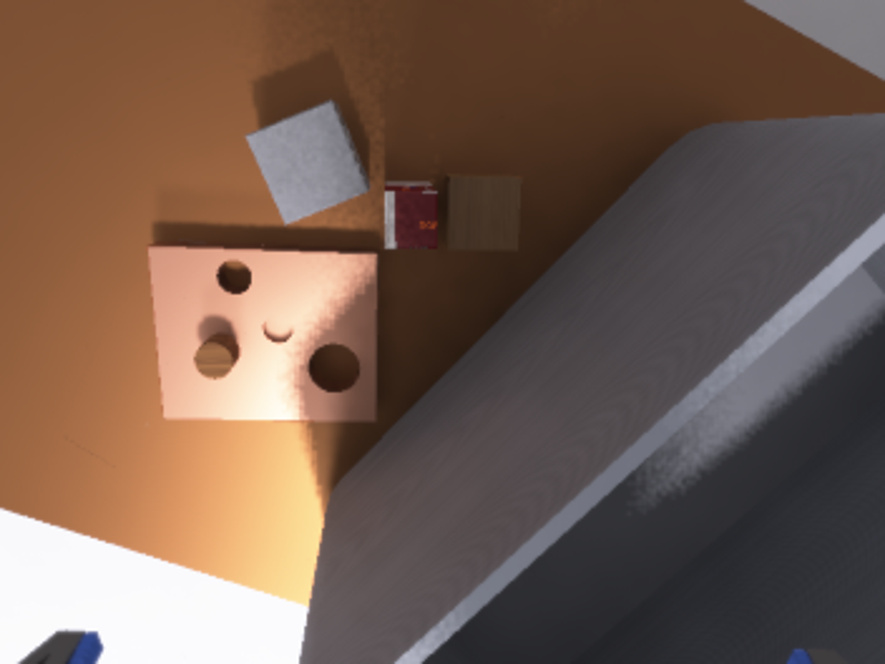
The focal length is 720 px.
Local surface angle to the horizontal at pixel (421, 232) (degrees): 1
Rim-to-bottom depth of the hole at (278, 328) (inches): 0.2
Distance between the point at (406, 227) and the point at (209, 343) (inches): 4.5
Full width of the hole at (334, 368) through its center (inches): 1.0
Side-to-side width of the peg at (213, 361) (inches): 0.7
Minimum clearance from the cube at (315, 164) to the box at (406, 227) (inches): 0.3
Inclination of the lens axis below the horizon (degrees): 75
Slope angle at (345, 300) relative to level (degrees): 0
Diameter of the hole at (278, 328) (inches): 0.6
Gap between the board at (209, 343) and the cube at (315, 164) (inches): 0.6
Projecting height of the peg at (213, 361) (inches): 0.7
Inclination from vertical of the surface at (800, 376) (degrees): 90
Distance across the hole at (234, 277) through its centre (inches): 0.6
